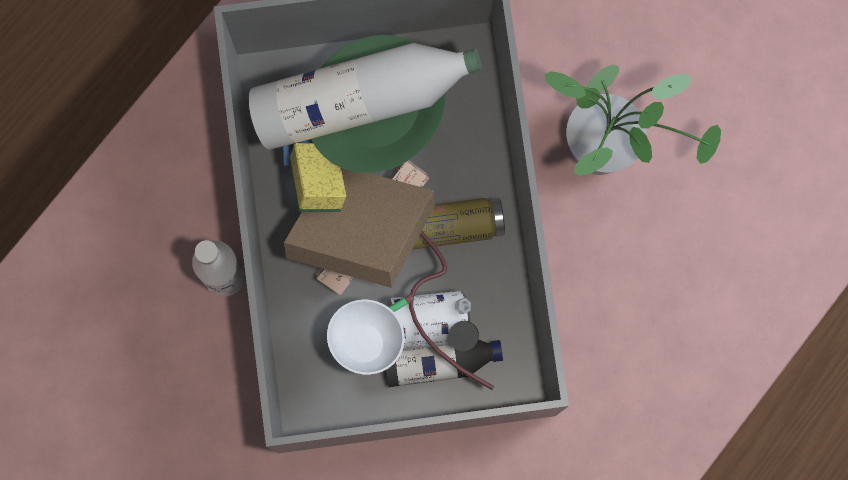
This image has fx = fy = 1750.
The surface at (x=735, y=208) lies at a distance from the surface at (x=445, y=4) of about 0.52 meters.
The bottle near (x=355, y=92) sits 2.31 meters from the camera.
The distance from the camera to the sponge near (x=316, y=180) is 2.36 meters.
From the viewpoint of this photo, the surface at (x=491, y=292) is 2.53 meters away.
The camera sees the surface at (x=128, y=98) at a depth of 3.36 meters.
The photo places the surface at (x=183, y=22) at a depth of 3.38 meters.
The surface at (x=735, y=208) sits 2.56 meters from the camera.
